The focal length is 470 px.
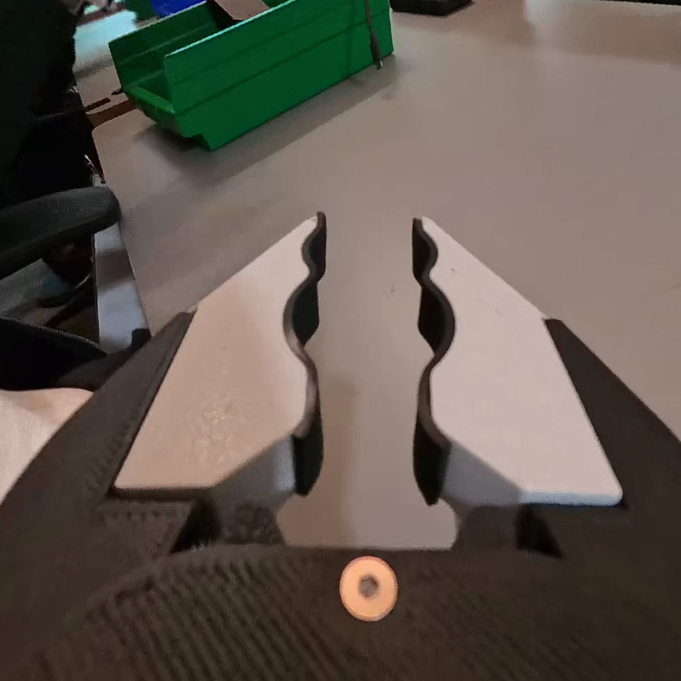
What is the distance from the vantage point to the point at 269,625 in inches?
2.10

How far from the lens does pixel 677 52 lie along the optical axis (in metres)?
0.353

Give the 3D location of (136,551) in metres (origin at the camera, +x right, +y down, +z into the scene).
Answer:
(-0.024, 0.024, 0.063)

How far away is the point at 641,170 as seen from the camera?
0.906 ft

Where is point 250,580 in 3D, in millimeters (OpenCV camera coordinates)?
(-9, 24, 56)

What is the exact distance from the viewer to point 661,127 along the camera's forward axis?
0.976ft

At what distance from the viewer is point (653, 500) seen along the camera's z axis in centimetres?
6.4

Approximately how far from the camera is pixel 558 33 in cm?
44.6

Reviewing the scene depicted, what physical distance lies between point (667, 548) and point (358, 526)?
15.2cm

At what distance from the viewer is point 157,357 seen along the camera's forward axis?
8.8cm

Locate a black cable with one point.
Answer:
[375,46]

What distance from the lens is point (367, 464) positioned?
215mm
